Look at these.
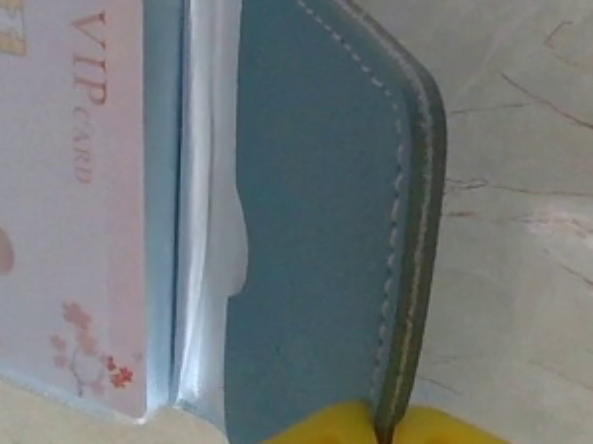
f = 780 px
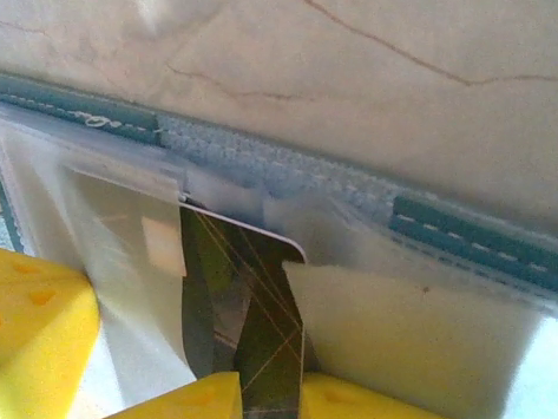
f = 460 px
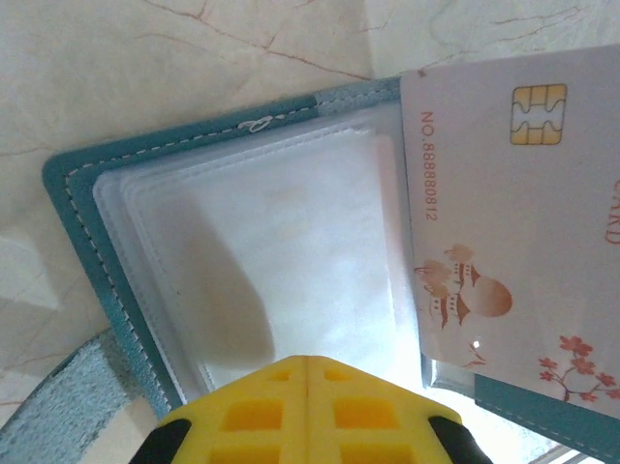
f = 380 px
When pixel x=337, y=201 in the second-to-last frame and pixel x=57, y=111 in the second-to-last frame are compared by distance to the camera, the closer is pixel x=337, y=201 in the second-to-last frame.
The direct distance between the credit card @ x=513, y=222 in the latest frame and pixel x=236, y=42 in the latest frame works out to 7.1 centimetres.
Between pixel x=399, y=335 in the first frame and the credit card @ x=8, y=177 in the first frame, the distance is 8.5 centimetres.
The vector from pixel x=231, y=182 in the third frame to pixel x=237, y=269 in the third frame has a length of 2.0 centimetres.
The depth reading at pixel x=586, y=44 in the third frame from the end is 10.8 centimetres.
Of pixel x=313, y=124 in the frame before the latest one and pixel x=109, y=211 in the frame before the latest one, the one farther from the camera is pixel x=109, y=211 in the frame before the latest one.
